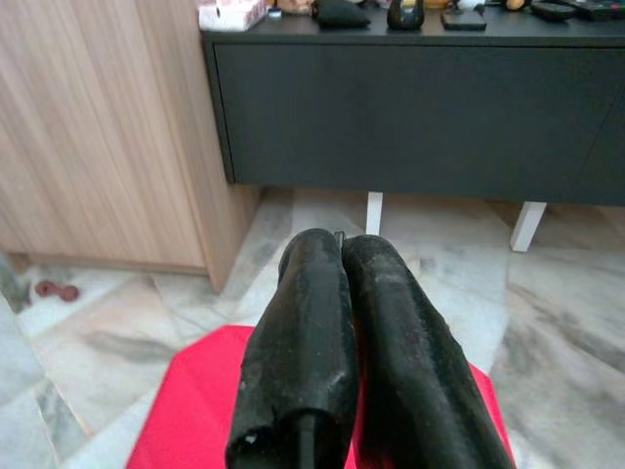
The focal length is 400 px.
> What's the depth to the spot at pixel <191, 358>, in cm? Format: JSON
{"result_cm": 33.6}
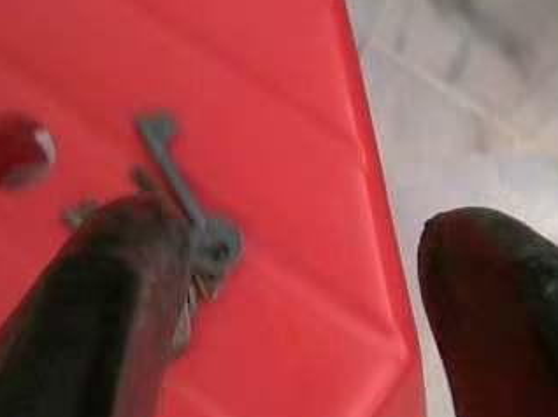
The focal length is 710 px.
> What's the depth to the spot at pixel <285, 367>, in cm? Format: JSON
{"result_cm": 24.2}
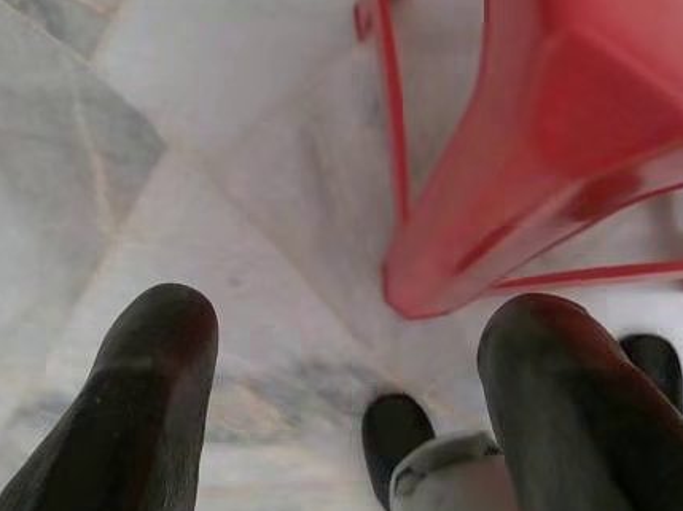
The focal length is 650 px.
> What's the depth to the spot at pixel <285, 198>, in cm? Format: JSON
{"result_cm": 66.3}
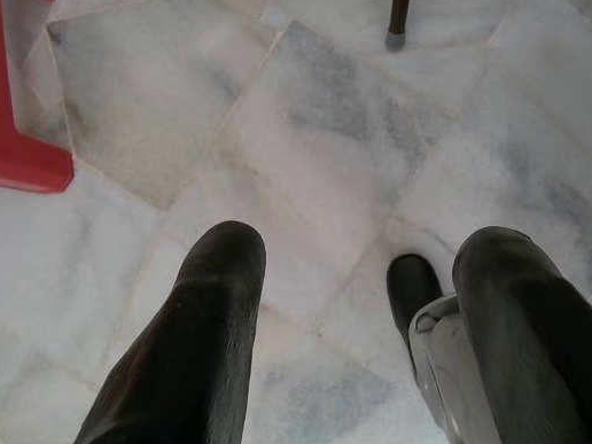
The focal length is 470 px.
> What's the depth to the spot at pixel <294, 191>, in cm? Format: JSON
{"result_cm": 65.5}
